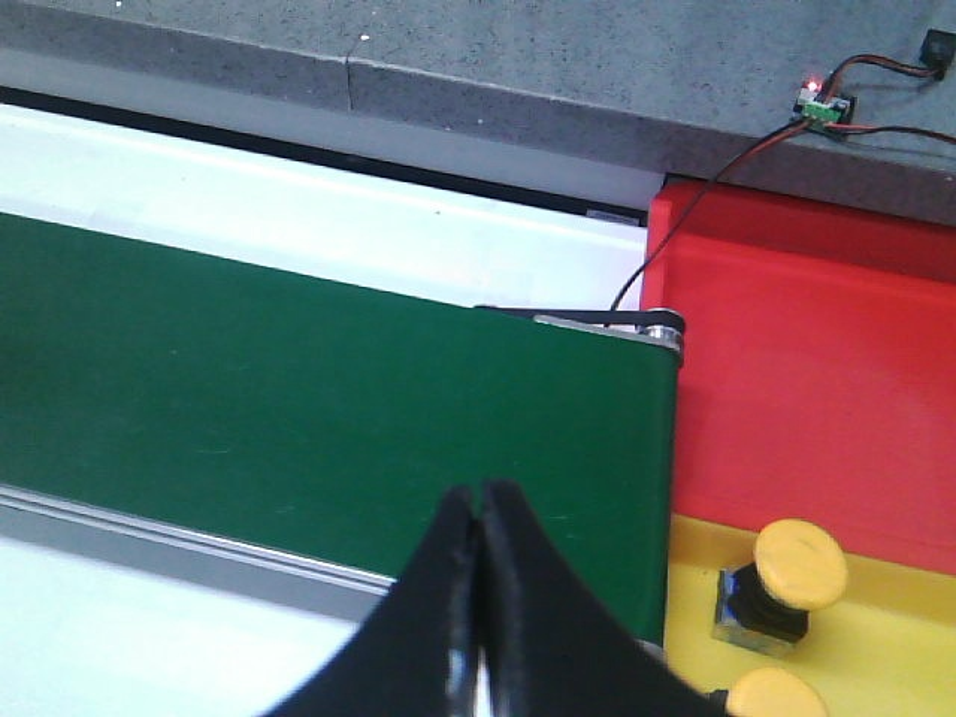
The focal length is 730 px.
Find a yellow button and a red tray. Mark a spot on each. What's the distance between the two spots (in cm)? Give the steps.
Yellow button: pixel (768, 690), depth ≈ 27.4 cm
Red tray: pixel (817, 395), depth ≈ 45.0 cm
Gap across the image ≈ 13.9 cm
Depth gap = 45.0 - 27.4 = 17.6 cm
Total distance = √(gap across the image² + depth gap²) = √(13.9² + 17.6²) = 22.4 cm
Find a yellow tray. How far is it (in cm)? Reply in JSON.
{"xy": [877, 653], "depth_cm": 35.9}
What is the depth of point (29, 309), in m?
0.37
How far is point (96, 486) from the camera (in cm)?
31.7
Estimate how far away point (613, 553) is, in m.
0.31
